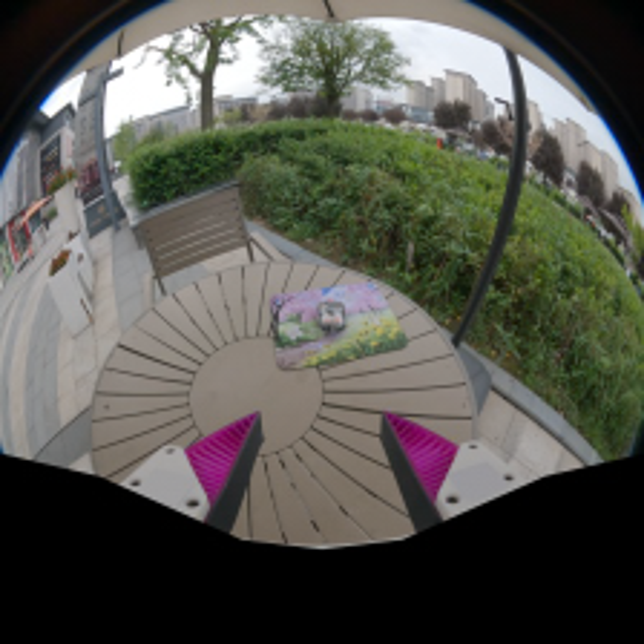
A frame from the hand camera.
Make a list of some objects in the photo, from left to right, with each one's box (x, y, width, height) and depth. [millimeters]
1. brown slatted chair: [138, 181, 115, 115]; 1007 mm
2. colorful floral mouse pad: [270, 282, 138, 86]; 532 mm

